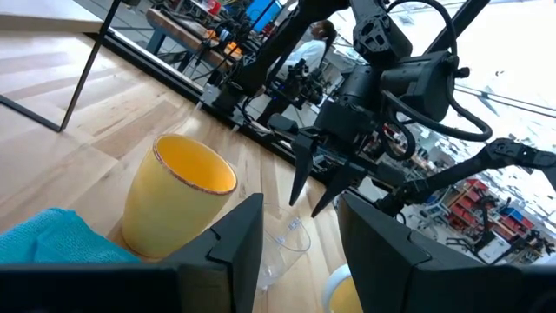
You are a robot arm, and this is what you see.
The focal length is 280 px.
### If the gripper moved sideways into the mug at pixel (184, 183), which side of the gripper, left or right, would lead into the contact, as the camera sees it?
left

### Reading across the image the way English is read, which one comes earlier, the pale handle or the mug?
the mug

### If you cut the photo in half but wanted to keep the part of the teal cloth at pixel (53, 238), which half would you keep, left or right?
left

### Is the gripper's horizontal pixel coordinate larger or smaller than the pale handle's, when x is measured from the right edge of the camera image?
larger

